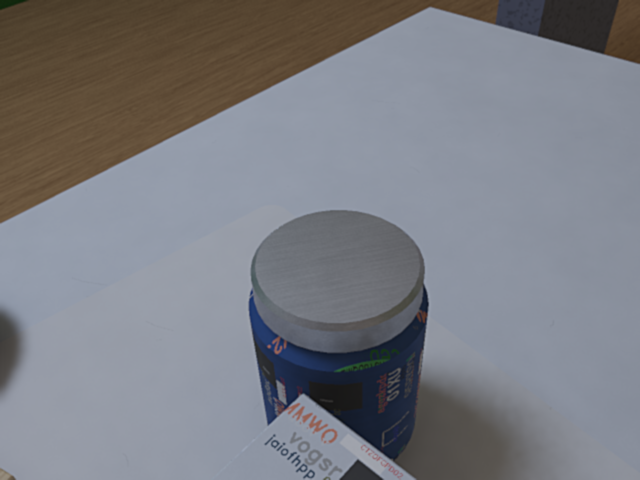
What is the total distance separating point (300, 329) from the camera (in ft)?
0.674

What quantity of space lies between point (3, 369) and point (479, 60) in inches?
18.53

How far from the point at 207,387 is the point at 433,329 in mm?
123

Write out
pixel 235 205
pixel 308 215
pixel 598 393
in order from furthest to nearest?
pixel 235 205 > pixel 598 393 > pixel 308 215

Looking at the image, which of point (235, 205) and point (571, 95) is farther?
point (571, 95)

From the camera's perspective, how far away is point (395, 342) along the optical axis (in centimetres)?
21.7

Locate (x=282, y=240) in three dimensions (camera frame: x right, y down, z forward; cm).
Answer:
(-1.4, 0.0, 23.5)

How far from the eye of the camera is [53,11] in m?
2.421

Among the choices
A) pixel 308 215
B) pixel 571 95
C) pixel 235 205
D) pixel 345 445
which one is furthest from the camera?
pixel 571 95

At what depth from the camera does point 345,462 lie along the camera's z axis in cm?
19.3

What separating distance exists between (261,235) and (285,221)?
0.80 inches

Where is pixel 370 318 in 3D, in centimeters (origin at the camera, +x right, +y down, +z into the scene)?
(1.7, 2.6, 20.3)

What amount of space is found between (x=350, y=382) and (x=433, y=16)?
1.781 ft

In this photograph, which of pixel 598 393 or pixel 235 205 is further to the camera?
pixel 235 205

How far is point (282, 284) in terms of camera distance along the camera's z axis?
0.711 feet

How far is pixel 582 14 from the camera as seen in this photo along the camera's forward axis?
1.543 m

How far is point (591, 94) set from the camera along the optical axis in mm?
518

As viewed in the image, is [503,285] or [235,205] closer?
[503,285]

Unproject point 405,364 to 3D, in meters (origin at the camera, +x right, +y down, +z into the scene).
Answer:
(0.031, 0.046, 0.224)

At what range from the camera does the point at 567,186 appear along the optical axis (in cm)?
42.2

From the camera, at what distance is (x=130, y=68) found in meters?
2.003

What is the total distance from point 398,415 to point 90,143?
1.593 metres

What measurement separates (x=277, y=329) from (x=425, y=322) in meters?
0.056
